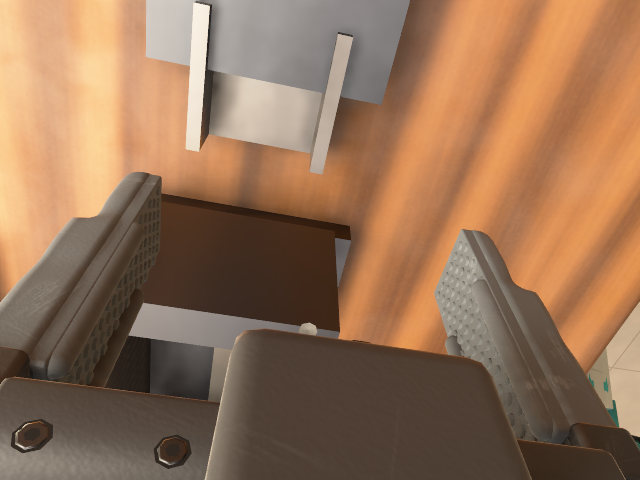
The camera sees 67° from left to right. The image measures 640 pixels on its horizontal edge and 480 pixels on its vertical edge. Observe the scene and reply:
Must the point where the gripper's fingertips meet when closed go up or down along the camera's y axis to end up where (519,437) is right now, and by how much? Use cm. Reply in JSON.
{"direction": "down", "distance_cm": 4.4}

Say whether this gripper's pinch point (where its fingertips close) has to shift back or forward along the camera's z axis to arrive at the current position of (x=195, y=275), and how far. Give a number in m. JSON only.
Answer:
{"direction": "forward", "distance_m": 0.041}

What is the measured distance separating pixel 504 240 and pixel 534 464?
0.214 m

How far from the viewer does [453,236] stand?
0.889 feet

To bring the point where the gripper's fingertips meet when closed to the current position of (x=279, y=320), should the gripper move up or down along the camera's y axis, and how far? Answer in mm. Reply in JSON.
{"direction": "down", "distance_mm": 32}

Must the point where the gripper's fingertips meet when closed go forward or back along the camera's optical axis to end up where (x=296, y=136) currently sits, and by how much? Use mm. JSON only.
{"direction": "forward", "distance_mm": 75}

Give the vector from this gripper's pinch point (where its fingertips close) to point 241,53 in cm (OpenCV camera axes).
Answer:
(-2.8, -7.6, 3.8)

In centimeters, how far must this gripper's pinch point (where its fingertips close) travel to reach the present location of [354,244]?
11.8

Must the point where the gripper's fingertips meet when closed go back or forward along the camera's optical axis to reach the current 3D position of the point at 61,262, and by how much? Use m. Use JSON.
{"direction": "back", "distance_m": 0.054}

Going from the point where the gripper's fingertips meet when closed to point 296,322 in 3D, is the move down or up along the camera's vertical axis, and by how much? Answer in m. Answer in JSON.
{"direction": "down", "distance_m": 0.033}

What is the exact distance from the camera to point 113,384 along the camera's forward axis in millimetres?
225

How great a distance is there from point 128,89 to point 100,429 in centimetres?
19.8

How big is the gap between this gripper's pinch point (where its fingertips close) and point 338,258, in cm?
10.4

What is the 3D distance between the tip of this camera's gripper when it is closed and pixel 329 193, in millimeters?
101

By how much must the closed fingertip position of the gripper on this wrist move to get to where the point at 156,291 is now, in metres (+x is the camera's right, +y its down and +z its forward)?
(-0.060, 0.020, 0.028)

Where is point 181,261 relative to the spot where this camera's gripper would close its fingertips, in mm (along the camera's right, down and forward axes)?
(-55, 10, 47)

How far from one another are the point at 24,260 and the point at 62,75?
0.117m

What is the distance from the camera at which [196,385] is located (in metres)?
0.315

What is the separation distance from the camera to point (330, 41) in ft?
0.637

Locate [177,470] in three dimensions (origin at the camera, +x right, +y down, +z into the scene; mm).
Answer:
(-18, 30, 62)
